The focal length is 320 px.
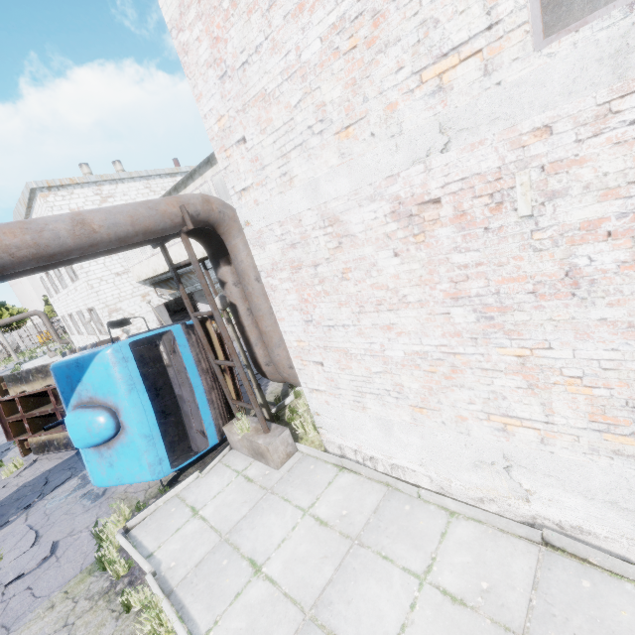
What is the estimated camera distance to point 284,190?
4.26 metres

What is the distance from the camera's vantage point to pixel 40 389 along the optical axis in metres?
9.45

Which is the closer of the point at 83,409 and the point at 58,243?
the point at 58,243

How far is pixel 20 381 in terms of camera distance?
9922 mm

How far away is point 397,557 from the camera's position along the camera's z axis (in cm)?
404

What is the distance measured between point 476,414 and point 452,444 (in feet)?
2.24

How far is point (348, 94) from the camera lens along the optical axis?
319 cm

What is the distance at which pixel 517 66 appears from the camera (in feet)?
7.63

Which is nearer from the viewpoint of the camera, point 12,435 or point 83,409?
point 83,409

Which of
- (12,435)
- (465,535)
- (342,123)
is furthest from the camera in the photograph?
(12,435)

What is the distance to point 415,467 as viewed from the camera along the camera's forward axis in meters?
4.81

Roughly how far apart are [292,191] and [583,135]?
2.96 metres

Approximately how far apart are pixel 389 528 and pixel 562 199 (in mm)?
4414

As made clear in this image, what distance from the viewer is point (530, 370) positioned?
314 centimetres

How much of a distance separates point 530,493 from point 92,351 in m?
7.33

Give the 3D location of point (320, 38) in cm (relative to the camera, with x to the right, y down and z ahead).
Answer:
(3, -276, 314)

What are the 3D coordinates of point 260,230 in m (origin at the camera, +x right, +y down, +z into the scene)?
(-0.88, -1.34, 4.89)

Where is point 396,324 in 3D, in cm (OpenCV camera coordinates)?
(98, 9, 396)

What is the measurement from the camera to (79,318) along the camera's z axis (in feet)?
85.1

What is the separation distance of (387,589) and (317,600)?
871 mm

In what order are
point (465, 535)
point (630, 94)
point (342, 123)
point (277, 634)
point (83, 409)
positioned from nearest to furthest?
1. point (630, 94)
2. point (342, 123)
3. point (277, 634)
4. point (465, 535)
5. point (83, 409)

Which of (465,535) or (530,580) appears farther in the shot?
(465,535)

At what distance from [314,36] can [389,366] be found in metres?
3.80
